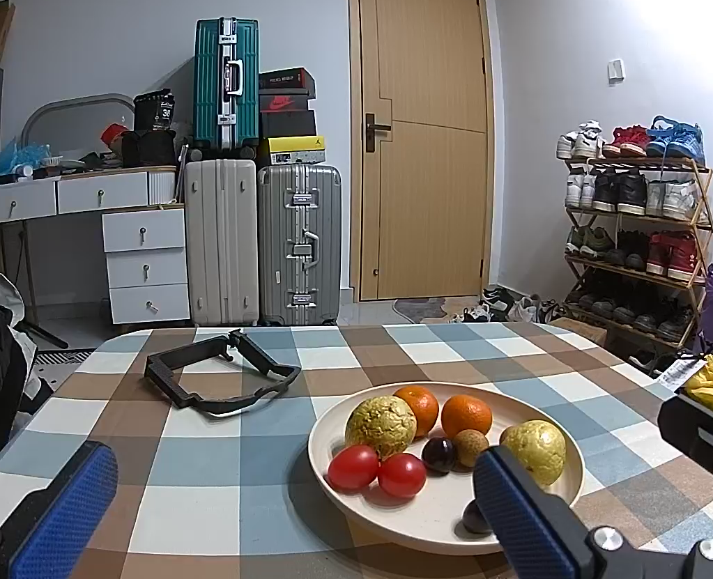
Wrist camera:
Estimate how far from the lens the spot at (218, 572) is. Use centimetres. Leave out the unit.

20.9

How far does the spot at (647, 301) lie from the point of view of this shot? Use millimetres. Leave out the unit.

1650

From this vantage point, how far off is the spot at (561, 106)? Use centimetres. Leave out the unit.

230.7

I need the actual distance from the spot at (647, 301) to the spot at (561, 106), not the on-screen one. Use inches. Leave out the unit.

53.0

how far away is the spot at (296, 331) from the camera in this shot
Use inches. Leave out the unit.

26.2

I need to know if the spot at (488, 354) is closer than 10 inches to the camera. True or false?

False.

